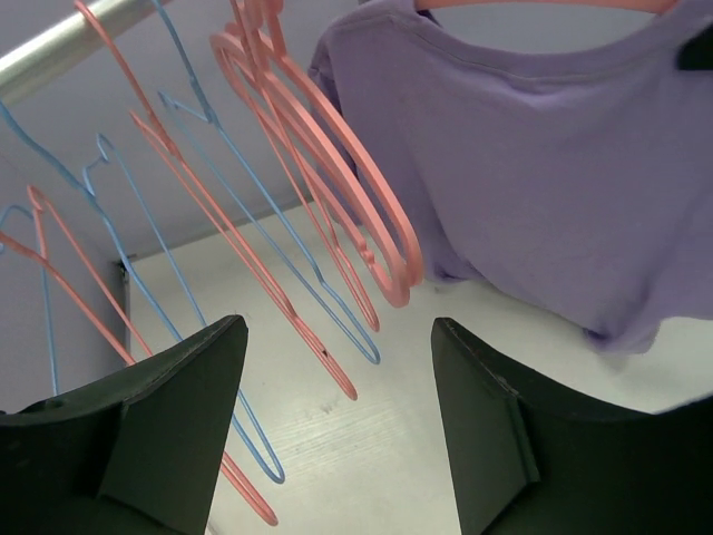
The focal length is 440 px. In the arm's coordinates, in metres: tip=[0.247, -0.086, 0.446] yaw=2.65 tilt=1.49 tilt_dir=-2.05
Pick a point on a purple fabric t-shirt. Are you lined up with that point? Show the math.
Purple fabric t-shirt: pixel (548, 175)
Where the gripper would land if lowered vertically: (398, 500)
Offset right in the picture ≈ 0.158 m
Offset up in the picture ≈ 0.223 m
Picture right, in the arm's axes = (cos(yaw), sin(yaw)) = (cos(2.65), sin(2.65)) = (-0.882, 0.472)
Picture up, in the arm's axes = (-sin(yaw), cos(yaw)) = (-0.472, -0.882)
Move = offset right × picture right + offset up × picture up = 0.158 × (-0.882, 0.472) + 0.223 × (-0.472, -0.882) = (-0.245, -0.122) m
Goal = tip + move = (0.247, -0.086) + (-0.245, -0.122) = (0.002, -0.208) m
Length of the move = √((-0.245)² + (-0.122)²) = 0.274 m
Lined up (within 0.02 m)? 0.274 ≥ 0.02, so no
